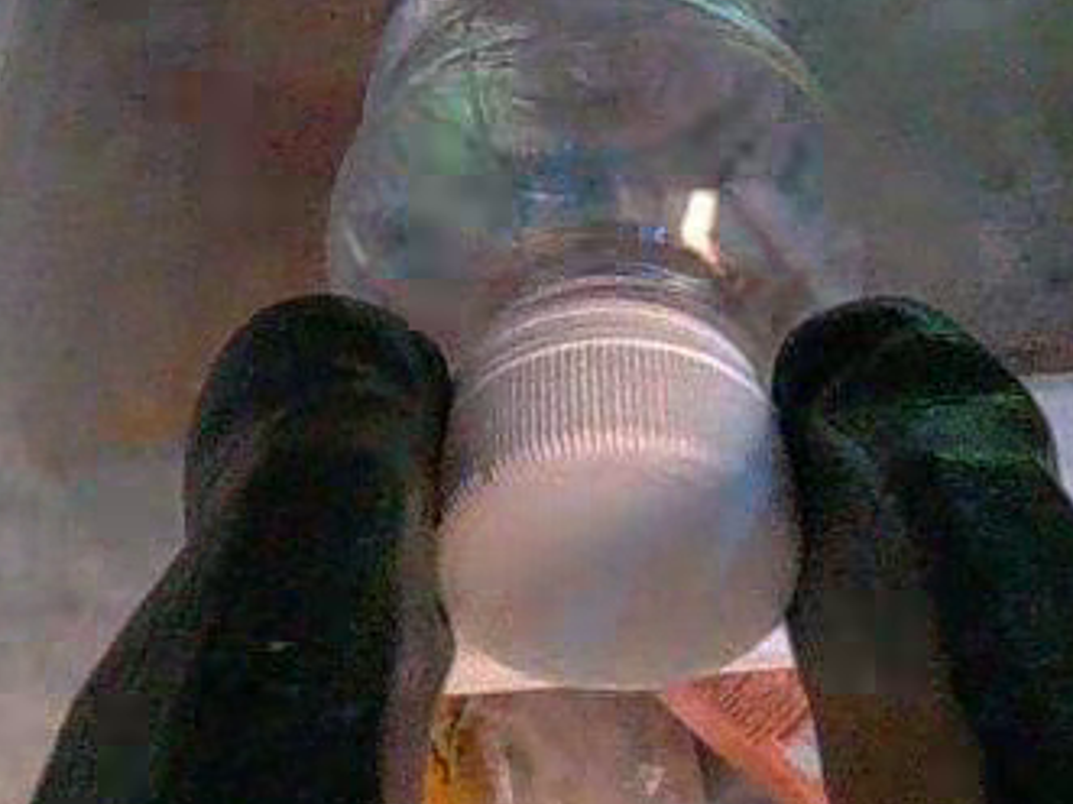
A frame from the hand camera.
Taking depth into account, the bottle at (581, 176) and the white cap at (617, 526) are 0.044m apart.
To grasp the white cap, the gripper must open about 0.023m.
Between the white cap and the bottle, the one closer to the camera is the white cap.
